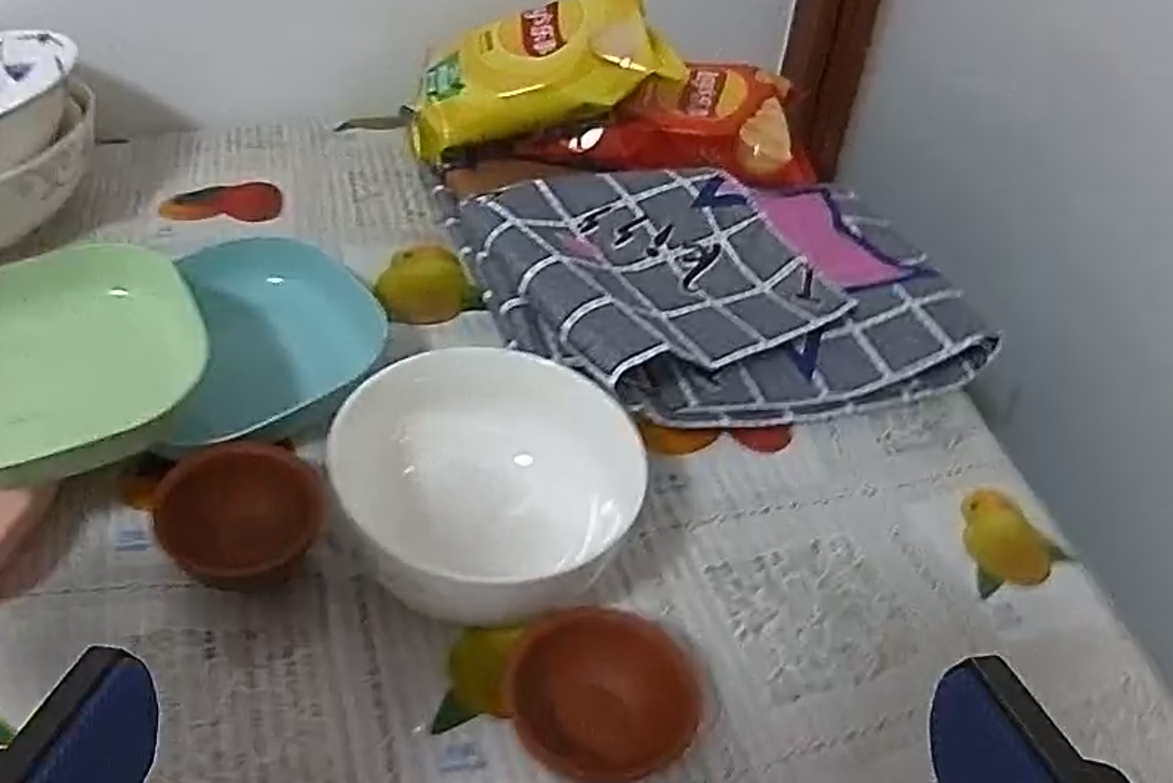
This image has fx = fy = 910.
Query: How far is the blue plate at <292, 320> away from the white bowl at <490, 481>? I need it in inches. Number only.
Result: 6.0
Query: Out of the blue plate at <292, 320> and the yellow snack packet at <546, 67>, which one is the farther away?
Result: yellow snack packet
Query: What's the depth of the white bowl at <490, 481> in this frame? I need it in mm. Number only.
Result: 394
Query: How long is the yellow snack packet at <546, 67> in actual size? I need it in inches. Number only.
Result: 6.5
